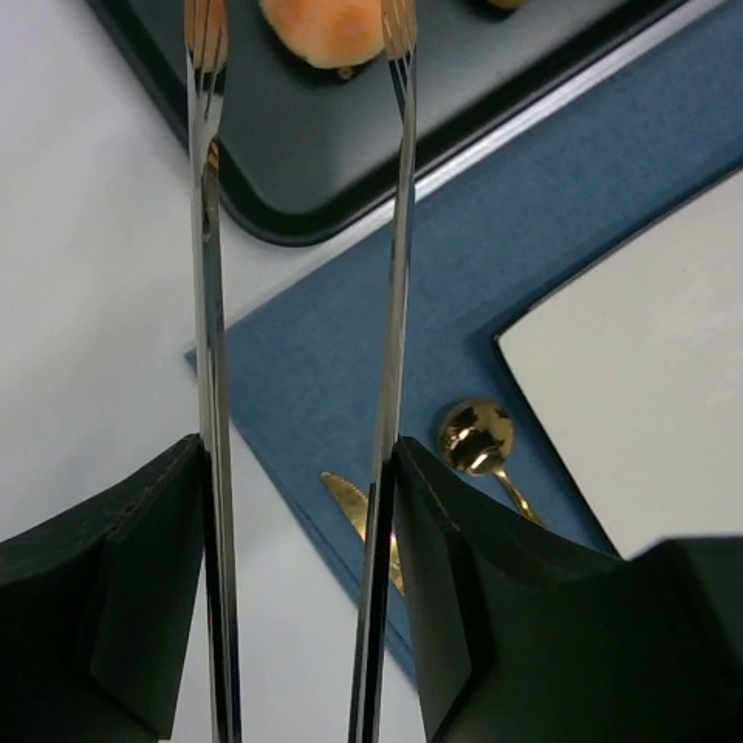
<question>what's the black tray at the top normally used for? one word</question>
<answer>Baking</answer>
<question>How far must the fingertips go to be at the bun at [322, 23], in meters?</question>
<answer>0.193</answer>
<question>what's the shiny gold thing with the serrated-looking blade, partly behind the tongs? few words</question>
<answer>a gold table knife</answer>
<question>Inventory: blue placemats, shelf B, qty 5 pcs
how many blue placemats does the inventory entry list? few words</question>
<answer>5 pcs</answer>
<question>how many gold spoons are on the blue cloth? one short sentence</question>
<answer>There is one gold spoon.</answer>
